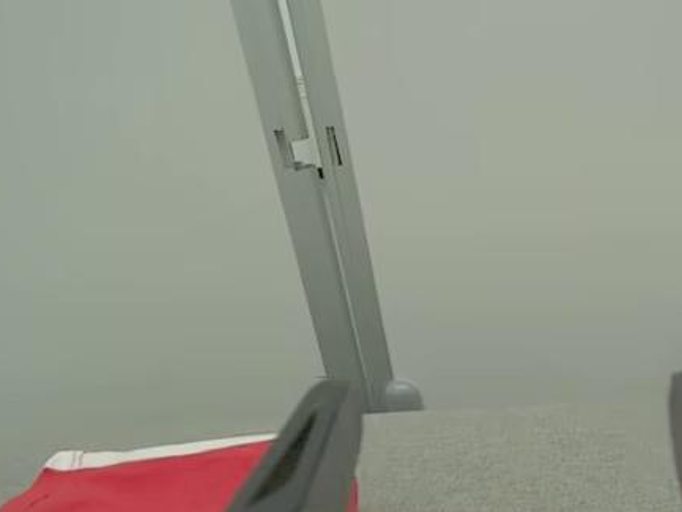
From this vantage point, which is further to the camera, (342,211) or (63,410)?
(63,410)

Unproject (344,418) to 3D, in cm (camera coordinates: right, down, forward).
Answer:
(0.1, 2.1, 10.1)

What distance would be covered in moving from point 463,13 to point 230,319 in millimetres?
384

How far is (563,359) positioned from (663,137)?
0.23m

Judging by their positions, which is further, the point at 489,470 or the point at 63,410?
the point at 63,410

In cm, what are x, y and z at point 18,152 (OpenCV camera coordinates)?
(-31.0, -9.9, 84.5)

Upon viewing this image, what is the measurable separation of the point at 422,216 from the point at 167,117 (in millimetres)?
256

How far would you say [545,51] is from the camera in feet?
2.15

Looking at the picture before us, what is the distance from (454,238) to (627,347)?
0.20 m

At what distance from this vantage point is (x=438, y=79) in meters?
0.69

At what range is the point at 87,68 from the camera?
2.595 ft

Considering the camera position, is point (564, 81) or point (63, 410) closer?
point (564, 81)

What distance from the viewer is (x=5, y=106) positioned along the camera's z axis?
2.728 feet

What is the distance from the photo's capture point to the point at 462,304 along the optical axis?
2.474 ft

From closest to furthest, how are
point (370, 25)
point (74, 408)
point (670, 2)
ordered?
point (670, 2), point (370, 25), point (74, 408)

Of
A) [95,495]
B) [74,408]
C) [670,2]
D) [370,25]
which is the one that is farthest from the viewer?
[74,408]

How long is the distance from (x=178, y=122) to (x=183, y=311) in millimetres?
195

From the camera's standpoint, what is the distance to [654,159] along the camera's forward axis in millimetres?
651

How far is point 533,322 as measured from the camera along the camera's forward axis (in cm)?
73.5

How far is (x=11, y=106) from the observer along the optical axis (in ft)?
2.72

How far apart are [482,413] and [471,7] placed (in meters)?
0.36

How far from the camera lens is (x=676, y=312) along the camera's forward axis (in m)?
0.69

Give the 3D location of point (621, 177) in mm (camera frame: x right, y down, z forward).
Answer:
(247, -71, 664)
